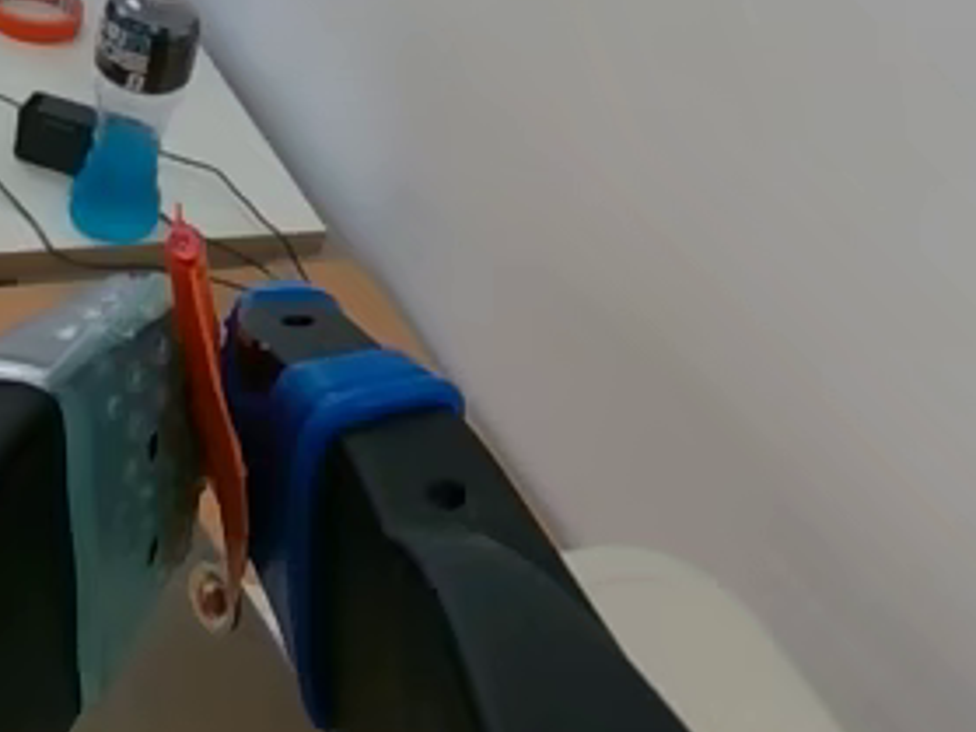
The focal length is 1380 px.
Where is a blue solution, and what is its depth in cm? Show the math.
Location: (120, 183)
Edges: (115, 117), (115, 239)
Apparent span = 239 - 117 = 122 px
Physical span: about 9.3 cm
Distance = focal length * physical span / apparent span = 1380 * 9.3 / 122 = 105.2 cm
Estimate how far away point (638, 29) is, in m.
0.827
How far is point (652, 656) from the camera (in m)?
0.567
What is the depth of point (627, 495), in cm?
87.0
